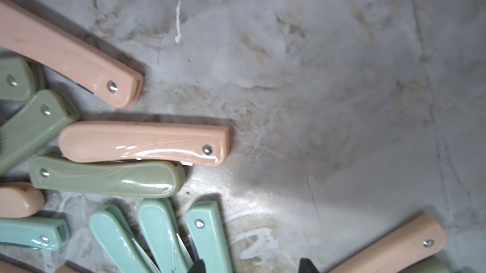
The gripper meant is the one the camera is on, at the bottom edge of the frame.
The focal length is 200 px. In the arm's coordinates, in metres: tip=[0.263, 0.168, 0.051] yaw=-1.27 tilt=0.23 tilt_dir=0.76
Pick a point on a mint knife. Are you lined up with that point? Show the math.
Mint knife: pixel (213, 257)
Spot straight below the gripper: (260, 223)
Error right in the image ≈ -0.030 m
Error up in the image ≈ -0.020 m
Image right, in the arm's axes = (cos(yaw), sin(yaw)) = (cos(-1.27), sin(-1.27)) = (0.296, -0.955)
Image up, in the arm's axes = (-sin(yaw), cos(yaw)) = (0.955, 0.296)
Move = error right × image right + error up × image up = -0.030 × (0.296, -0.955) + (-0.020) × (0.955, 0.296) = (-0.028, 0.023) m
Goal = tip + move = (0.263, 0.168) + (-0.028, 0.023) = (0.235, 0.191) m
Length of the move = √((-0.028)² + 0.023²) = 0.036 m
Lined up (within 0.02 m)? 0.036 ≥ 0.02, so no
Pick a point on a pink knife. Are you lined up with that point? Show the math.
Pink knife: pixel (386, 254)
Spot straight below the gripper: (260, 223)
Error right in the image ≈ 0.076 m
Error up in the image ≈ -0.010 m
Image right, in the arm's axes = (cos(yaw), sin(yaw)) = (cos(-1.27), sin(-1.27)) = (0.296, -0.955)
Image up, in the arm's axes = (-sin(yaw), cos(yaw)) = (0.955, 0.296)
Move = error right × image right + error up × image up = 0.076 × (0.296, -0.955) + (-0.010) × (0.955, 0.296) = (0.013, -0.076) m
Goal = tip + move = (0.263, 0.168) + (0.013, -0.076) = (0.276, 0.092) m
Length of the move = √(0.013² + (-0.076)²) = 0.077 m
Lined up (within 0.02 m)? 0.077 ≥ 0.02, so no
